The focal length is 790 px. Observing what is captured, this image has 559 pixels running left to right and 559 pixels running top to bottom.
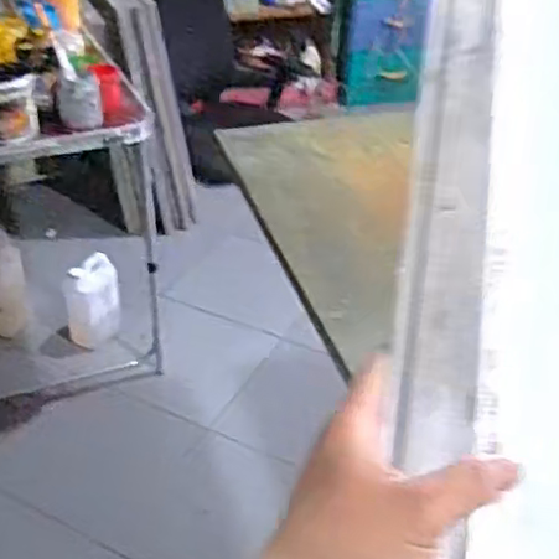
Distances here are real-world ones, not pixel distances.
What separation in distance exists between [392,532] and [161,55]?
221.4 centimetres

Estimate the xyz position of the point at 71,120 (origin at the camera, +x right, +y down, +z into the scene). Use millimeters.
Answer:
(-431, -326, 1618)

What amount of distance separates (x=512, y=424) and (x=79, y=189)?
8.103 ft

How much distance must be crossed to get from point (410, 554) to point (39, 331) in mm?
1954

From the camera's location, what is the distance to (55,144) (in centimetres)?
156.3

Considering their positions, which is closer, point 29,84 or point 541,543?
point 541,543

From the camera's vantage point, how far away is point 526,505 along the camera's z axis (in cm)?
31.9

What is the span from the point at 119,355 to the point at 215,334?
27.0cm

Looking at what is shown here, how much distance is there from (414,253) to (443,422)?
0.10 m

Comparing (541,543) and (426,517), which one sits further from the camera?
(541,543)

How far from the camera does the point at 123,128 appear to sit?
165.2cm

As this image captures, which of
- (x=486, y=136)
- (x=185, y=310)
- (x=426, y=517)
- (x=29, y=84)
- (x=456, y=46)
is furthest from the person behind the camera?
(x=185, y=310)

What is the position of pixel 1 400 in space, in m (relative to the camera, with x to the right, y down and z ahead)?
(-0.709, 0.309, 1.934)

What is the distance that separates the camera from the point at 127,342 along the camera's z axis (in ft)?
6.67

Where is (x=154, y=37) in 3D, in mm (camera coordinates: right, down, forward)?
(-362, -687, 2289)

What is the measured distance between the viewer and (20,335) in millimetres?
2087

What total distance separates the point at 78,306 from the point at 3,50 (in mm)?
722

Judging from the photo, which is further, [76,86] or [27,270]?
[27,270]

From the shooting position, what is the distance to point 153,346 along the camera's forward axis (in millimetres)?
1990

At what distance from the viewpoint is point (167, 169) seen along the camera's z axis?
2.51 meters

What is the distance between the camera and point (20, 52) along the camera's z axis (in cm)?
158.5

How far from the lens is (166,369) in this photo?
6.477 feet

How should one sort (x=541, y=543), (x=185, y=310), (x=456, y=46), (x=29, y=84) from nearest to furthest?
(x=541, y=543)
(x=456, y=46)
(x=29, y=84)
(x=185, y=310)
